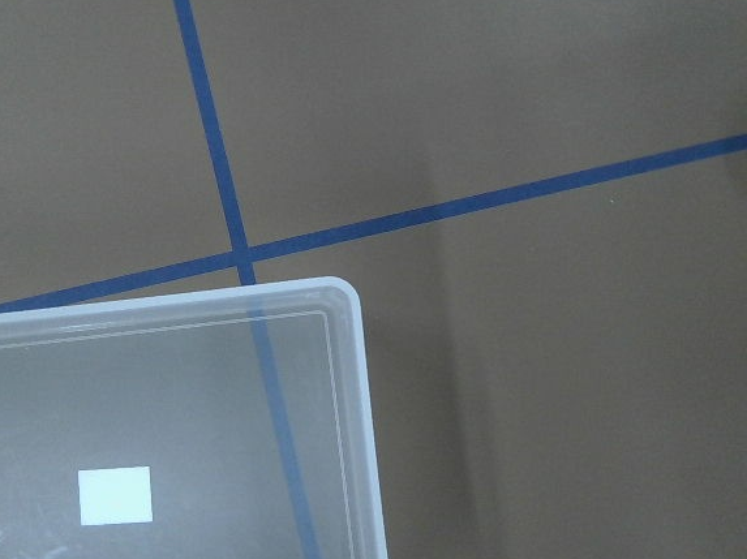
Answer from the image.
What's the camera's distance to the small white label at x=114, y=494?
From where the picture was taken, the small white label at x=114, y=494 is about 38.2 cm away.
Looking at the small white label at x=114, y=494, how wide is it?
In reality, the small white label at x=114, y=494 is 4.4 cm wide.
